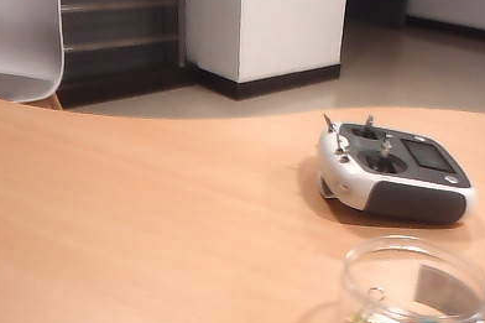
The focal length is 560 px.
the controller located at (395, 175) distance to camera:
549 mm
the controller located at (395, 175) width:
162 mm
